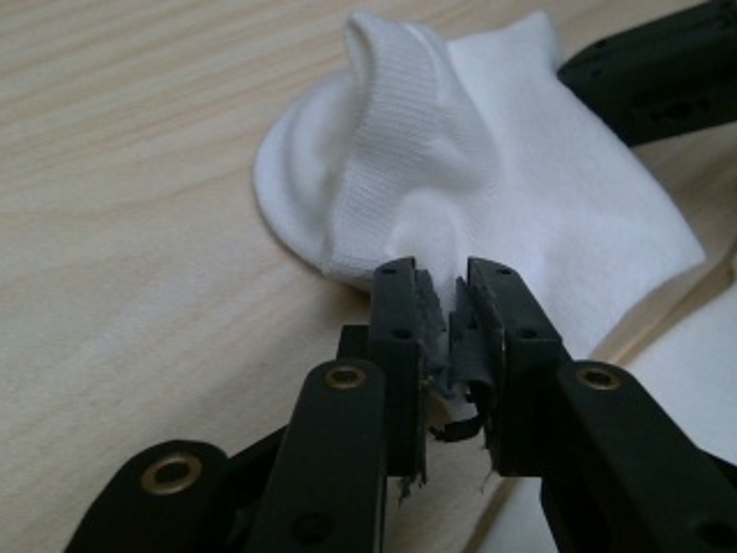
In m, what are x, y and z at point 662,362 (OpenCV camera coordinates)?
(0.072, 0.021, 0.117)

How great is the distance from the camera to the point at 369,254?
0.100 m

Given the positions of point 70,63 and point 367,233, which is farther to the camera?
point 70,63

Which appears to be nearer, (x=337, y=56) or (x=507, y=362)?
(x=507, y=362)

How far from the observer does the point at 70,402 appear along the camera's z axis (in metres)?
0.100

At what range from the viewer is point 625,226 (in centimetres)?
10.5

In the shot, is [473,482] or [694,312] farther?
[694,312]

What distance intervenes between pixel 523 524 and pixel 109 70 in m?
0.146

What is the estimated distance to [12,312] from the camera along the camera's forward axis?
0.105 meters

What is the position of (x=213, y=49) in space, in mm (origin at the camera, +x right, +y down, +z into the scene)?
(-42, -62, 139)

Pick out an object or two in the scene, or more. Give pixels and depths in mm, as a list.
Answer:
- small white sock (487, 173): 104 mm

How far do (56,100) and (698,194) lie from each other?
0.581 ft

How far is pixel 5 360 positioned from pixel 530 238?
0.355 feet

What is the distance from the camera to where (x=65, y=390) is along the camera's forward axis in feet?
0.329

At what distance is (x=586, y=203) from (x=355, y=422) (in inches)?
3.01

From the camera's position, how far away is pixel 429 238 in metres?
0.102

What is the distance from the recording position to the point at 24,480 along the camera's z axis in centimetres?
9.4

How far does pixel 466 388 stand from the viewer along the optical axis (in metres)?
0.079
